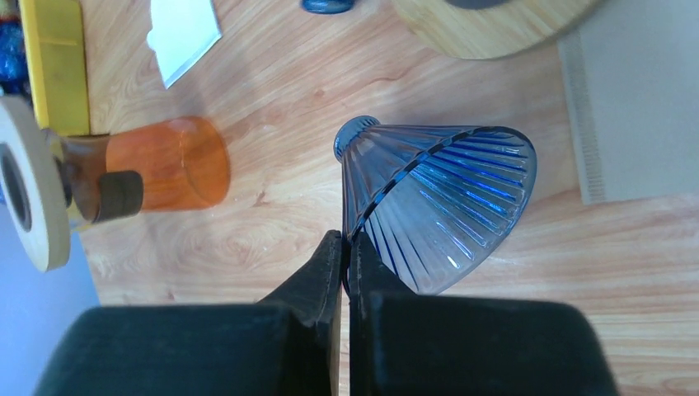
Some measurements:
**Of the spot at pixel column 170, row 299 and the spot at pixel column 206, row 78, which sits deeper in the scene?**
spot at pixel column 170, row 299

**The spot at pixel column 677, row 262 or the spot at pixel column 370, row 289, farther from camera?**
spot at pixel column 677, row 262

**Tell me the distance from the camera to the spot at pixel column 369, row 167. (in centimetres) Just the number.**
13.9

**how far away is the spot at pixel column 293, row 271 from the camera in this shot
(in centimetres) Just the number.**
29.4

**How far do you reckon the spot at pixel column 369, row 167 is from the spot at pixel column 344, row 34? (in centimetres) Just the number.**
11.8

